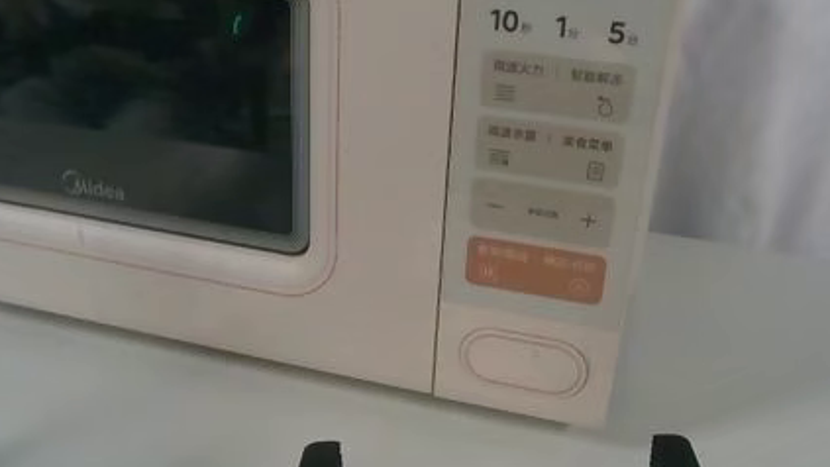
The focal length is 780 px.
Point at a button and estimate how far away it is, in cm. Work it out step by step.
Position in the image: (511, 358)
Edge pixels: (462, 350), (586, 373)
Apparent span = sqrt((586 - 462)**2 + (373 - 350)**2) = 126 px
Physical span ~ 5.6 cm
Depth = focal length * physical span / apparent span = 780 * 5.6 / 126 = 34.7 cm
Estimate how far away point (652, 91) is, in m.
0.291
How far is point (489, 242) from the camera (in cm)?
32.9
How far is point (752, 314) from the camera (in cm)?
48.6
